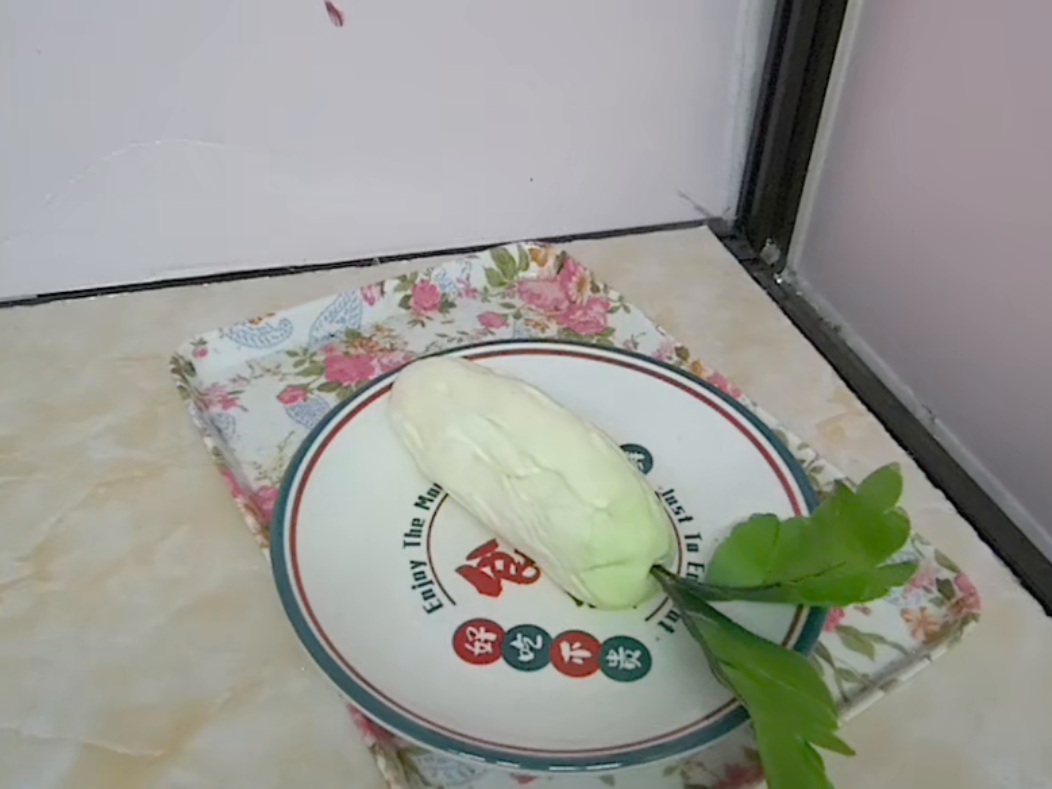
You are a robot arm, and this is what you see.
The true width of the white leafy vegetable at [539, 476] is five centimetres.
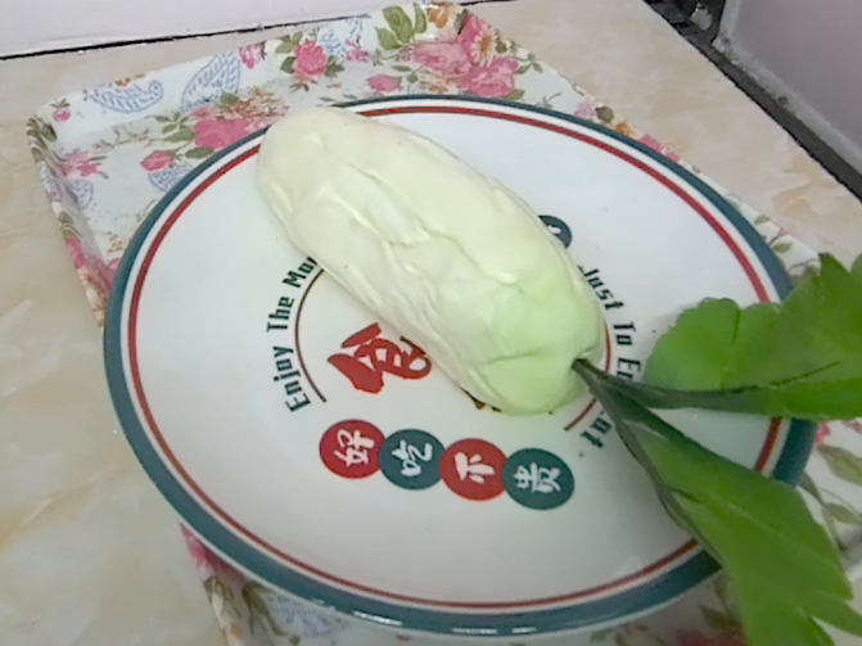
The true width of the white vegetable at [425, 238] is five centimetres.
